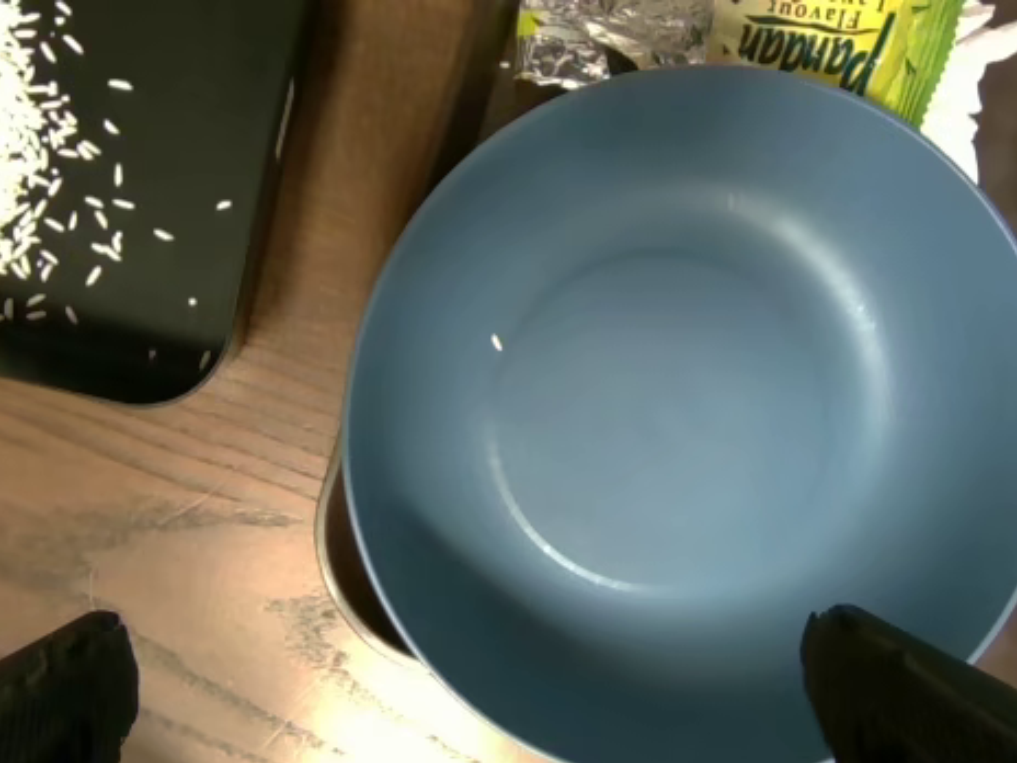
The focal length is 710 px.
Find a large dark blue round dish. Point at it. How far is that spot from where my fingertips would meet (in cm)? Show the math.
Where the fingertips would meet: at (458, 648), depth ≈ 9.5 cm
Large dark blue round dish: at (706, 415), depth ≈ 24.2 cm
Forward = object depth − fingertip depth = 24.2 − 9.5 = 14.7 cm
Right of the fingertips ≈ 8.3 cm
Down from the fingertips ≈ -2.7 cm
Straight-line distance = √(forward² + right² + down²) = √(14.7² + 8.3² + (-2.7)²) = 17.1 cm
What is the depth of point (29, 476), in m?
0.240
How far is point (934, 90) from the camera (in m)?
0.206
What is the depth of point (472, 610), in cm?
22.1
